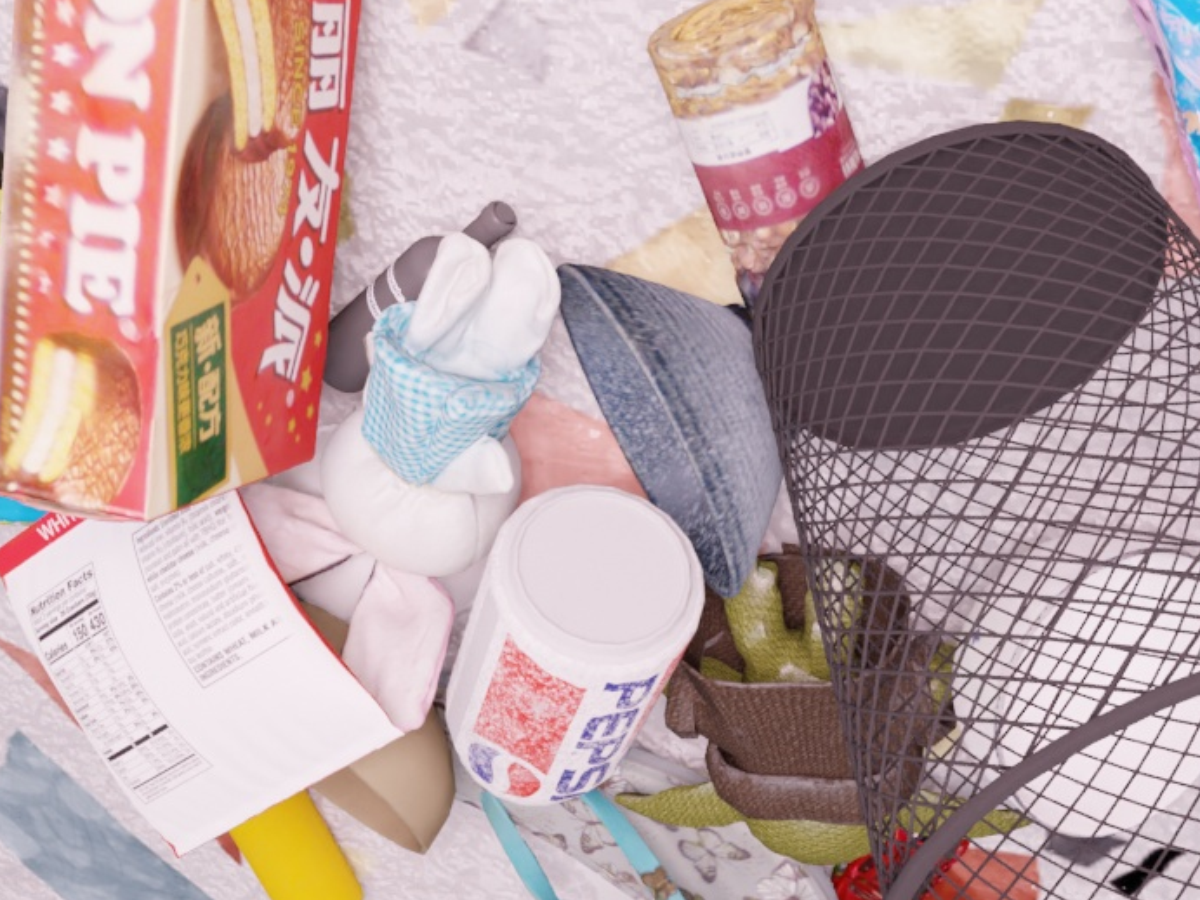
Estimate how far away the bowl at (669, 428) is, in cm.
58.8
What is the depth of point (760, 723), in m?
0.617
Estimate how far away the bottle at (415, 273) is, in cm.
62.6
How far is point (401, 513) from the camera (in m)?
0.570
